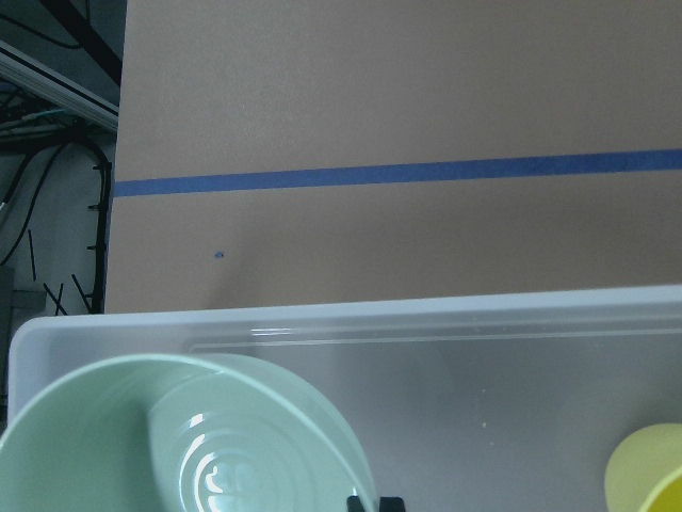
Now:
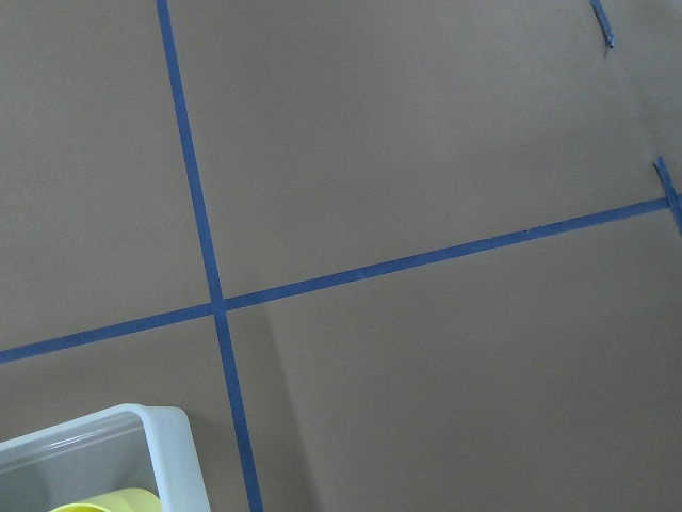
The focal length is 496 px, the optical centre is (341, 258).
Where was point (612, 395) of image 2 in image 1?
out of view
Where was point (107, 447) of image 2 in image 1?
[636, 345]
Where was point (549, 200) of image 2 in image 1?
out of view
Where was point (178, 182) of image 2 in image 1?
out of view
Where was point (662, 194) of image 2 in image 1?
out of view
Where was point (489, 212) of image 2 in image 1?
out of view
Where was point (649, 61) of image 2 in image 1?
out of view
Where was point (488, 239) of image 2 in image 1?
out of view
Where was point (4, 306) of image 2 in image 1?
[478, 95]
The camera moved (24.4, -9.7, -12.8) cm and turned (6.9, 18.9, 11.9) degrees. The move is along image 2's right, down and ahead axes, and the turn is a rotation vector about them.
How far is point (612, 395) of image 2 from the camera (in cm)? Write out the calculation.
Match in image 1: out of view, so can't triangulate
Depth ≈ 40.0 cm
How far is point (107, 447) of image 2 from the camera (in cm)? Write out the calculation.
Match in image 1: (636, 345)
Lens distortion: small
Corrected for the turn = (636, 345) rotated by (-6.9, -18.9, -11.9) degrees = (465, 352)
Shift in x = 465 − 107 = 358 px
Pixels from centre = 465 − 341 = 124 px
Depth = (focal length × move right − pixels from centre × move ahead) ÷ shift = (496 × 24.4 − 124 × (-12.8)) ÷ 358 = (12102.4 − (-1587.2)) ÷ 358 = 13689.6 ÷ 358 = 38.2 cm
